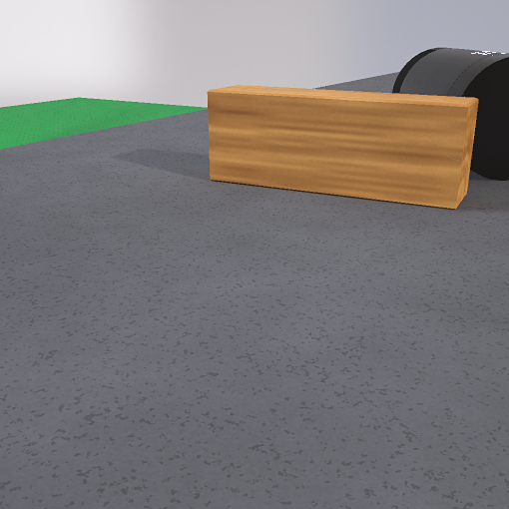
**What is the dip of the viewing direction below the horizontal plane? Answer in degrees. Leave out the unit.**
20

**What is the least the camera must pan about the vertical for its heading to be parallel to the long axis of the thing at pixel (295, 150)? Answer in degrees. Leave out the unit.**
64

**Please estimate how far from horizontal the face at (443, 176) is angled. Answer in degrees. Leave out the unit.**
90

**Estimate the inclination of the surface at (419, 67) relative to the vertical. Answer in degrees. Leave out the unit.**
42

